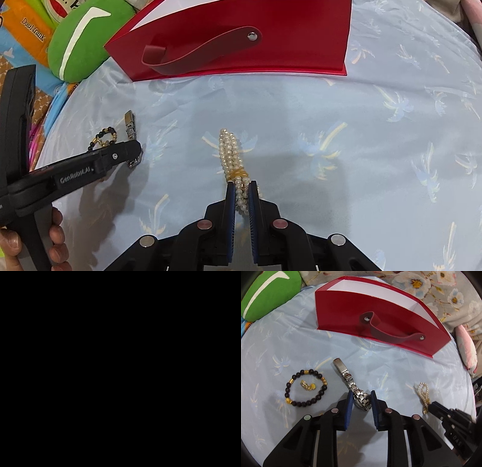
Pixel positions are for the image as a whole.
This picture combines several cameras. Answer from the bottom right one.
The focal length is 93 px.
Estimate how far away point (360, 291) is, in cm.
26.6
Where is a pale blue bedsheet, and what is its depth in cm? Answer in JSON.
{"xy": [286, 339], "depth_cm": 14.4}
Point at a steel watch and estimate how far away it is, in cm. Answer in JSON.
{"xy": [361, 399], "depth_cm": 11.9}
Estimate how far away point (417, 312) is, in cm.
28.1
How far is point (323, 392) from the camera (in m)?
0.117
